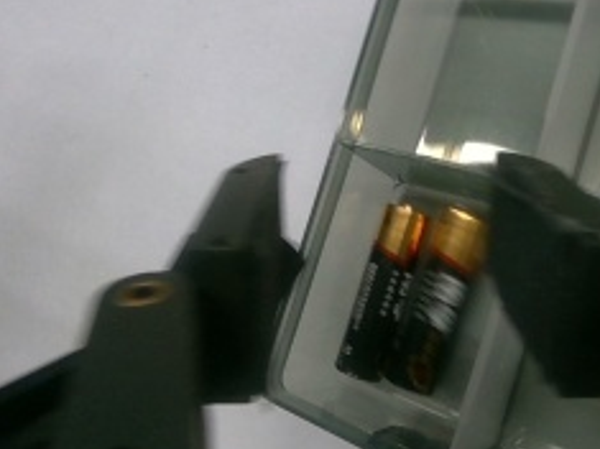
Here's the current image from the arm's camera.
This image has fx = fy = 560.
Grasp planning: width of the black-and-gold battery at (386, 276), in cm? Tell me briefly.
The black-and-gold battery at (386, 276) is approximately 1.2 centimeters in width.
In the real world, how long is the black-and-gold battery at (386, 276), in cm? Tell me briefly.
The object referred to as the black-and-gold battery at (386, 276) is roughly 5.0 centimeters long.
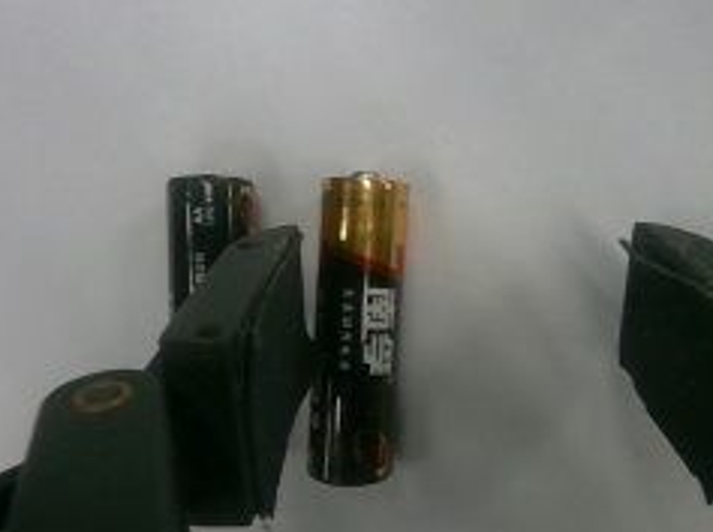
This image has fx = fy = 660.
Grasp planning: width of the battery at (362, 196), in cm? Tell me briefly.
The battery at (362, 196) is approximately 1.3 centimeters in width.
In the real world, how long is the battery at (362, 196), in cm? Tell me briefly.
The object referred to as the battery at (362, 196) is roughly 5.0 centimeters long.
